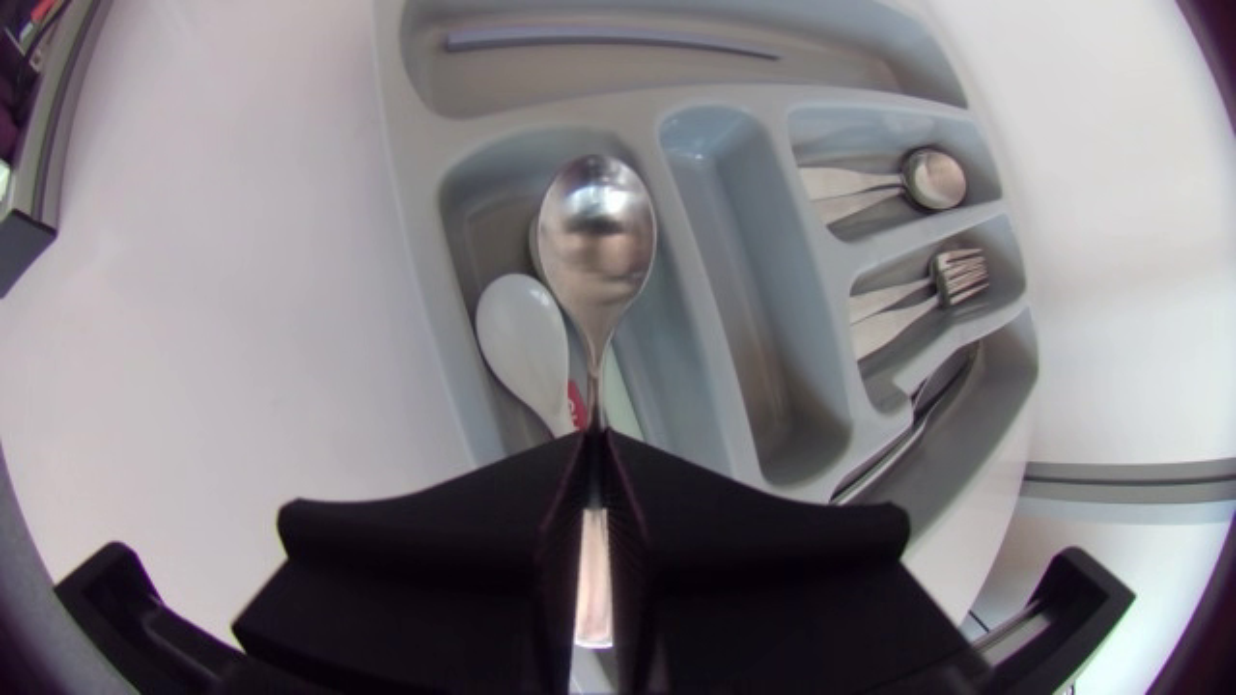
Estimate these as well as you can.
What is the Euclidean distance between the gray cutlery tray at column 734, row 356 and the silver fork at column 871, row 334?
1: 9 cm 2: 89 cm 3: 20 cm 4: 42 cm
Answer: 1
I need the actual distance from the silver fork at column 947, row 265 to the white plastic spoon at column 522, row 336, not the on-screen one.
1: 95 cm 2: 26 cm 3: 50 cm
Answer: 2
